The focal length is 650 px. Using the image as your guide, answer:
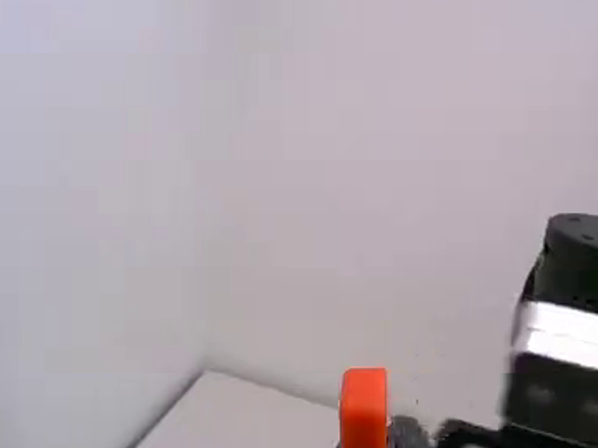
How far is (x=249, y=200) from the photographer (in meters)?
1.02

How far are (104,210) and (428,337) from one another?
0.53m

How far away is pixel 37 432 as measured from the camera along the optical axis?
705 millimetres

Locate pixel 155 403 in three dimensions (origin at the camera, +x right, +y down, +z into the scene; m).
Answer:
(-0.205, 0.260, 0.972)

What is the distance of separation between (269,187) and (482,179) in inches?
12.65

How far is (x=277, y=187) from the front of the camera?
1.00 meters

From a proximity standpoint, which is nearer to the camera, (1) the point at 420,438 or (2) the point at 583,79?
(1) the point at 420,438

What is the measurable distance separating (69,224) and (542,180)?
604mm

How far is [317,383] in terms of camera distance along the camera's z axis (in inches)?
42.50

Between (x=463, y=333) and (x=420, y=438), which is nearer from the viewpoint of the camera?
(x=420, y=438)

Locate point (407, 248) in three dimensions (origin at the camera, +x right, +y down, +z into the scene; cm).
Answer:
(16.3, 3.8, 96.7)

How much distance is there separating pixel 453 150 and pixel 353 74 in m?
0.18

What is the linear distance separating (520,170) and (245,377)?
56.7 cm

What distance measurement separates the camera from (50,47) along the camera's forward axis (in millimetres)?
580

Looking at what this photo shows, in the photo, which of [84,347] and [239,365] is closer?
[84,347]

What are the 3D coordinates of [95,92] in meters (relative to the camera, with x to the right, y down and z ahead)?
(-0.195, -0.127, 0.655)

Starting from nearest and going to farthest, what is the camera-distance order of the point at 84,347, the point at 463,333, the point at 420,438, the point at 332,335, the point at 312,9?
the point at 420,438, the point at 84,347, the point at 312,9, the point at 463,333, the point at 332,335

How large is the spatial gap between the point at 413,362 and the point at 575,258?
2.534 feet

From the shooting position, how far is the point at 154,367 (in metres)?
0.94

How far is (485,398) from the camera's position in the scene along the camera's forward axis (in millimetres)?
994

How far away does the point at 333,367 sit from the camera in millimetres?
1061

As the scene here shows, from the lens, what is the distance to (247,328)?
109.0 centimetres

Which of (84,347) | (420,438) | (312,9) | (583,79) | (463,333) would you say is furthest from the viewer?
(463,333)
